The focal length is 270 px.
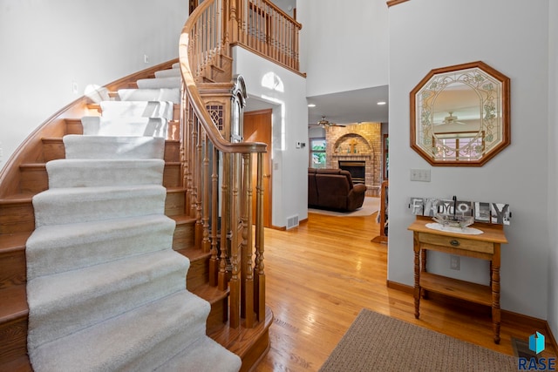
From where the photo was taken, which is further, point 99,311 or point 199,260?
point 199,260

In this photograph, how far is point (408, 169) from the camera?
2.47 metres

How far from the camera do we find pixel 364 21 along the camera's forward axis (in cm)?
446

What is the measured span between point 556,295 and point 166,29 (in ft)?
17.3

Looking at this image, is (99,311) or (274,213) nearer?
(99,311)

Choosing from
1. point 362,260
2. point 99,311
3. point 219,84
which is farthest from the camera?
point 362,260

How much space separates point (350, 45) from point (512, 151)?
3374mm

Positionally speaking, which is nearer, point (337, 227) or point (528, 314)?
point (528, 314)

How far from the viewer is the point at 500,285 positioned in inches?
75.7

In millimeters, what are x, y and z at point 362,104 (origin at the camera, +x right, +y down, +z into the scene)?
(1779, -1751, 5691)

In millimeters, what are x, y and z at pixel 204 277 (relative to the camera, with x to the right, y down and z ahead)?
(-500, 613, 1785)

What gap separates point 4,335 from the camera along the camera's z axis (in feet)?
3.55

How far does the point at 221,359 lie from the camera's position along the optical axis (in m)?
1.34

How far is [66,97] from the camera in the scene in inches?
106

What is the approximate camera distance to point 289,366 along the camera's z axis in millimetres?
1602

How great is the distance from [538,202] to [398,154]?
1046mm

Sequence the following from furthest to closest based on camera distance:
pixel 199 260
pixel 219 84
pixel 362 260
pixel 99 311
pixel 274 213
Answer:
pixel 274 213 > pixel 362 260 > pixel 219 84 > pixel 199 260 > pixel 99 311

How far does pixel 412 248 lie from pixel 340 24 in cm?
408

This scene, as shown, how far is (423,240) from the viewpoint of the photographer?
2080 mm

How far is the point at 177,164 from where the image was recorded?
7.32ft

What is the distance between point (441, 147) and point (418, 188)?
1.32 feet

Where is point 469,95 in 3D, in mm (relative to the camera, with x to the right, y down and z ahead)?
(1585, -754, 2217)

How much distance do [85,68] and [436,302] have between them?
4250 millimetres
